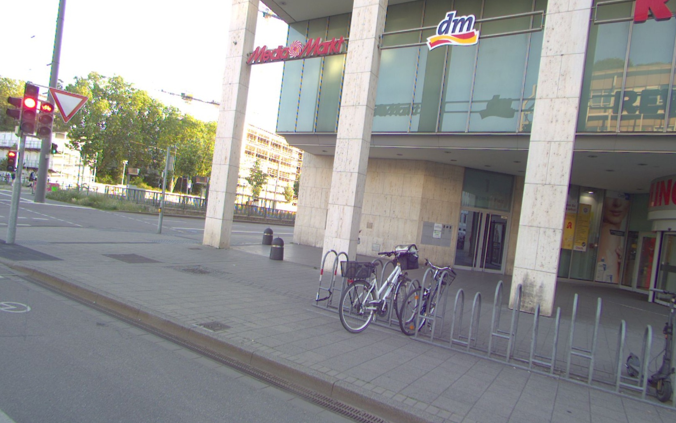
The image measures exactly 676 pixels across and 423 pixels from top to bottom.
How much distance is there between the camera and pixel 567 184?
28.6 feet

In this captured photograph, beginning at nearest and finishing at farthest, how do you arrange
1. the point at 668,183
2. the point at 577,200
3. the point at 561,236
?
the point at 561,236
the point at 668,183
the point at 577,200

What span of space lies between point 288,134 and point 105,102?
2731 inches

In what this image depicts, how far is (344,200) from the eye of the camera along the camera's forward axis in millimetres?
11515

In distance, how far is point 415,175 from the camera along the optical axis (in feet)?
55.8

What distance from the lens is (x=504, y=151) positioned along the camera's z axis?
1326cm

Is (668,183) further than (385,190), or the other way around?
(385,190)

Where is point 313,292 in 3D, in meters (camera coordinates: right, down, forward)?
(-0.51, 1.64, 8.47)

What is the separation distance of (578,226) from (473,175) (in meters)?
4.96

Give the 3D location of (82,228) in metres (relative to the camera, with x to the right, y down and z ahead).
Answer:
(-9.69, 0.61, 15.27)

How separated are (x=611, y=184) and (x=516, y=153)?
619cm

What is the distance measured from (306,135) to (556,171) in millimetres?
10096

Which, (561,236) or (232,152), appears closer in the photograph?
(561,236)

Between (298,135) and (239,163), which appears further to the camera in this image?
(298,135)

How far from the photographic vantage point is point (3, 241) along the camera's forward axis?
9.63 meters

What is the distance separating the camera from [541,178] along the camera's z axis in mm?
8997

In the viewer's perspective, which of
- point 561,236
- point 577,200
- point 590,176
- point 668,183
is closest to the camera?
point 561,236

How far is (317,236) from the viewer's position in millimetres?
18949

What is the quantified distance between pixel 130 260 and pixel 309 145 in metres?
9.15

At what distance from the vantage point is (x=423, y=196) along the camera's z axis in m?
16.9

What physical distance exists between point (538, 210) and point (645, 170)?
711 centimetres

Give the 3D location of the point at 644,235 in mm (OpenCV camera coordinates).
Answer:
(13196, 985, 17634)

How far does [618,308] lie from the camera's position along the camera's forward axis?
11307mm
